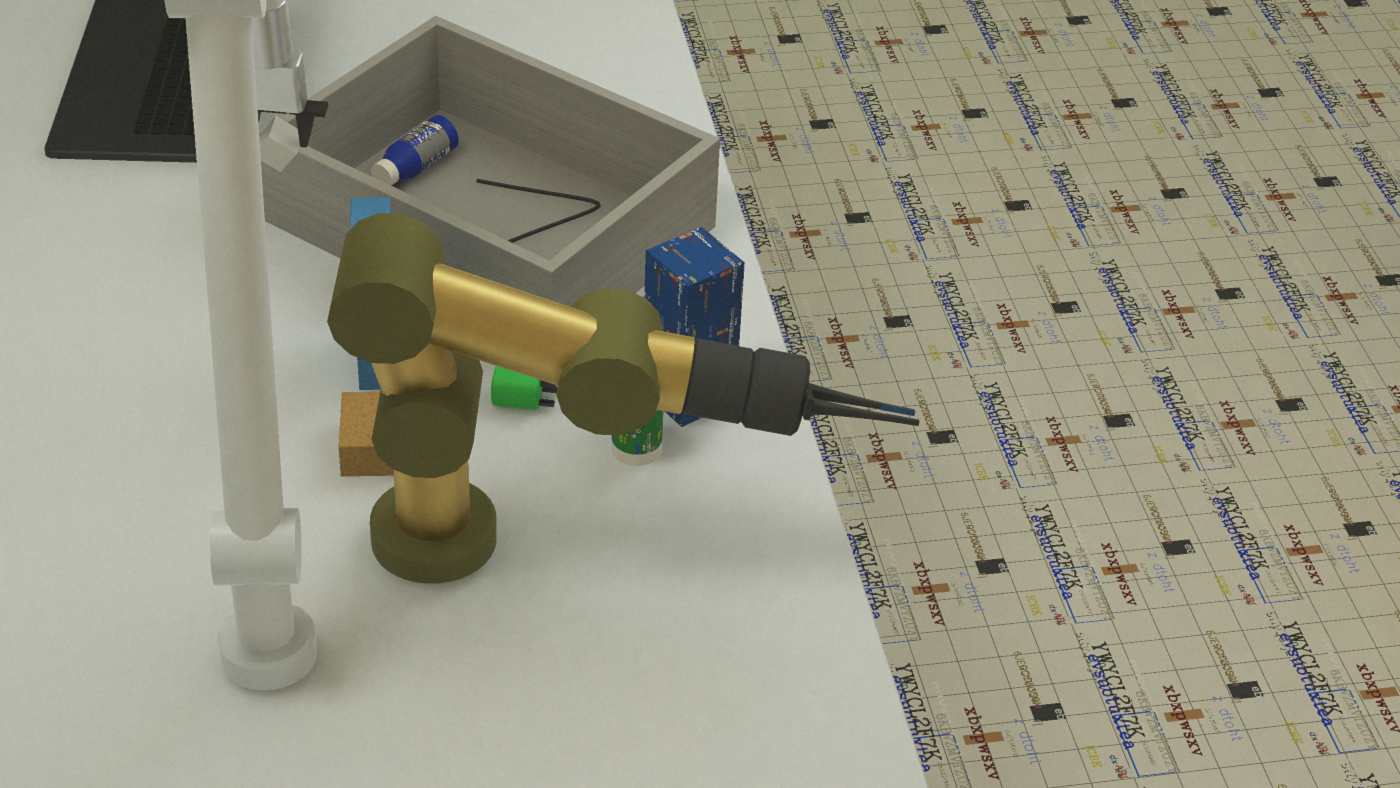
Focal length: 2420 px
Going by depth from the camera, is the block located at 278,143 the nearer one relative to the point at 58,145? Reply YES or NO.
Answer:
YES.
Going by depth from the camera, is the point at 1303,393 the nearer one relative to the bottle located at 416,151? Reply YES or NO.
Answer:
NO.
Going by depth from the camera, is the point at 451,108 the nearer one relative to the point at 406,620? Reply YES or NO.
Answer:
NO.
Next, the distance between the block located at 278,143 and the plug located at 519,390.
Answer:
1.1 ft.
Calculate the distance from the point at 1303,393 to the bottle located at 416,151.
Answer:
5.3 ft.
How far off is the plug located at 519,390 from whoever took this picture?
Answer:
8.0 ft.
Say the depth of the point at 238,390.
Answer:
6.6 ft.
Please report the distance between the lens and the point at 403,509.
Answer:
7.4 ft.
